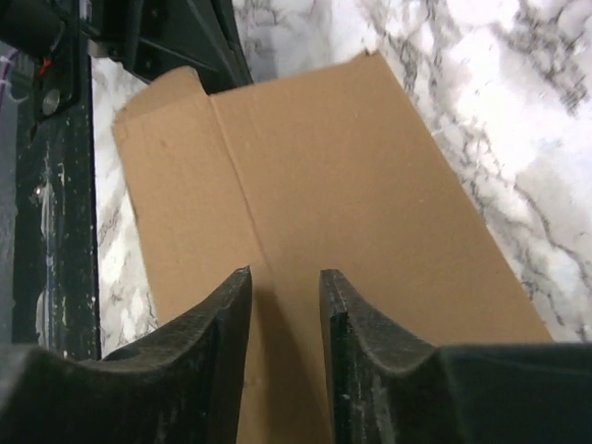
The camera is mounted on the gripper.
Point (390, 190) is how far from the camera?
17.7 cm.
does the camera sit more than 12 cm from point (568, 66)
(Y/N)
Y.
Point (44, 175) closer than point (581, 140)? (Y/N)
N.
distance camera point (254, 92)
19.9 cm.
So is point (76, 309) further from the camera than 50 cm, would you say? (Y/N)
N.
